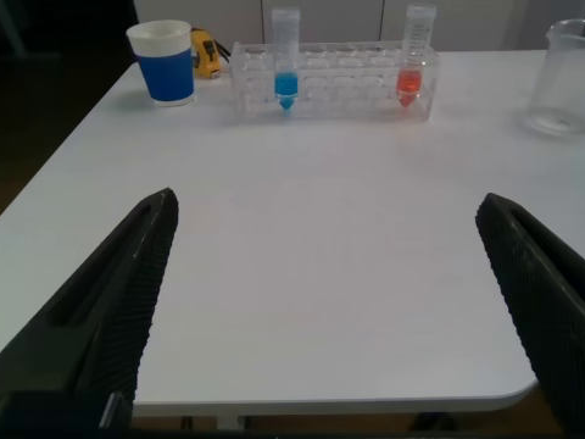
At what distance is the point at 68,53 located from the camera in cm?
295.2

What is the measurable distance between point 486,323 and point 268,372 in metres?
0.147

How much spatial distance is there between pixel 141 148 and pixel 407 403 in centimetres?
37.3

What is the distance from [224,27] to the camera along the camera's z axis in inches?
50.20

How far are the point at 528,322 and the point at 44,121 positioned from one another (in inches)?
101.70

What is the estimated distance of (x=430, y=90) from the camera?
462 mm

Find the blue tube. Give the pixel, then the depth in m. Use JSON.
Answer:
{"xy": [287, 61], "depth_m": 0.454}

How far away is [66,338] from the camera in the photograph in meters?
0.069

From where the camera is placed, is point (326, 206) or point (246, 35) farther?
point (246, 35)

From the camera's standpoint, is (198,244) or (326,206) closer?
(198,244)

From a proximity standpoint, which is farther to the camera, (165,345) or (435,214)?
(435,214)

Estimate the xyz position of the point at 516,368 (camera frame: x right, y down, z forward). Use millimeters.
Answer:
(135, 90, 236)

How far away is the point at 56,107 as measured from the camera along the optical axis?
7.470 ft

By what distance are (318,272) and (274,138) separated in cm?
20.8

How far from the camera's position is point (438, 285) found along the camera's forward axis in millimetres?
286

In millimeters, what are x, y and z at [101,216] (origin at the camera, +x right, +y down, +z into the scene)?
(-173, -3, 354)

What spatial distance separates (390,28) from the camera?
1.291 metres

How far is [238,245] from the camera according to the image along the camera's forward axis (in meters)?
0.321
